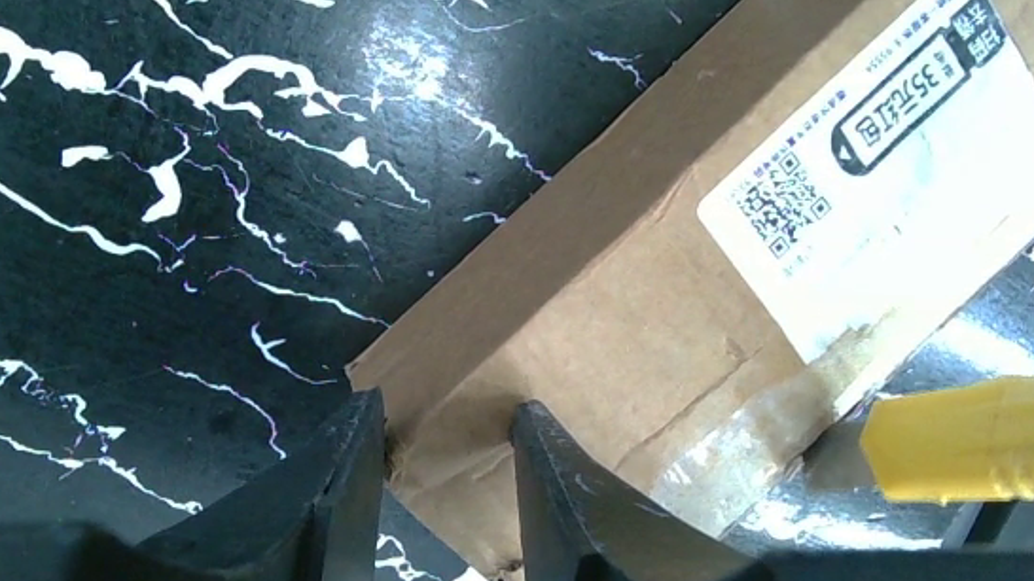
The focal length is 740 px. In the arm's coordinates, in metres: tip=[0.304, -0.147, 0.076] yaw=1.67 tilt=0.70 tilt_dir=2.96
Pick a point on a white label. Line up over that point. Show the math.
White label: at (921, 161)
Going straight down, the gripper lands at: (453, 416)
Offset right in the image ≈ 0.098 m
Offset up in the image ≈ 0.053 m
Image right, in the arm's axes = (cos(yaw), sin(yaw)) = (cos(1.67), sin(1.67)) = (-0.099, 0.995)
Image up, in the arm's axes = (-sin(yaw), cos(yaw)) = (-0.995, -0.099)
Move = offset right × image right + offset up × image up = 0.098 × (-0.099, 0.995) + 0.053 × (-0.995, -0.099) = (-0.062, 0.092) m
New position = tip + move = (0.304, -0.147) + (-0.062, 0.092) = (0.242, -0.055) m
Length of the move = √((-0.062)² + 0.092²) = 0.111 m
Lined up before the move (within 0.02 m)? 0.111 ≥ 0.02, so no
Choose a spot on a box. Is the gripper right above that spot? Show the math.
Box: at (845, 161)
Going straight down, the gripper lands at: (453, 416)
Offset right in the image ≈ 0.079 m
Offset up in the image ≈ 0.051 m
Image right, in the arm's axes = (cos(yaw), sin(yaw)) = (cos(1.67), sin(1.67)) = (-0.099, 0.995)
Image up, in the arm's axes = (-sin(yaw), cos(yaw)) = (-0.995, -0.099)
Move = offset right × image right + offset up × image up = 0.079 × (-0.099, 0.995) + 0.051 × (-0.995, -0.099) = (-0.059, 0.074) m
New position = tip + move = (0.304, -0.147) + (-0.059, 0.074) = (0.245, -0.073) m
Length of the move = √((-0.059)² + 0.074²) = 0.095 m
Lined up (within 0.02 m)? 0.095 ≥ 0.02, so no
